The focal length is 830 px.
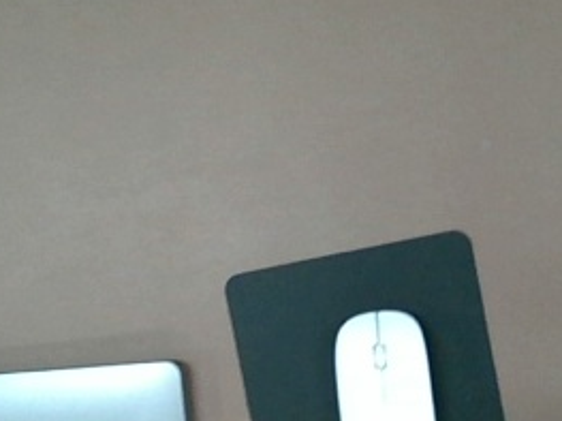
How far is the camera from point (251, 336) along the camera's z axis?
547mm

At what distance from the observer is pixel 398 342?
50.8cm

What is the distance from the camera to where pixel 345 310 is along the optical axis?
21.06 inches

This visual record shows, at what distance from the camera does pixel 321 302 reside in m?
0.54

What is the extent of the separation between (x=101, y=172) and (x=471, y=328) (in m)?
0.27

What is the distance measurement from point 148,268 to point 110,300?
0.116 feet

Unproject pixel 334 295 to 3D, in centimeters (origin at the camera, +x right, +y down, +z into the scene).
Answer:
(3.5, 5.6, 53.7)

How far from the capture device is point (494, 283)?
518mm

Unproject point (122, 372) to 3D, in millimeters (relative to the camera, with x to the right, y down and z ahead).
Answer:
(-106, 110, 554)

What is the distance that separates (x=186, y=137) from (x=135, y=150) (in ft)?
0.12

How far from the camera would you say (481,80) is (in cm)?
52.7

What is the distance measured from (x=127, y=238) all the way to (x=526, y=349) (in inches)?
10.78

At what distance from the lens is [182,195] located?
0.56m

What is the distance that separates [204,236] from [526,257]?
0.690 ft

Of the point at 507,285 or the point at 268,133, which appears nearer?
the point at 507,285

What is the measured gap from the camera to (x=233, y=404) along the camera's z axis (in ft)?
1.80

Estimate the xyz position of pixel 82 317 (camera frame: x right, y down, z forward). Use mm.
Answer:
(-136, 74, 571)

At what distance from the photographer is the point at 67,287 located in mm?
574

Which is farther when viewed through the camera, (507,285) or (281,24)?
(281,24)

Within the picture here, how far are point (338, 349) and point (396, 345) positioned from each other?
36 mm
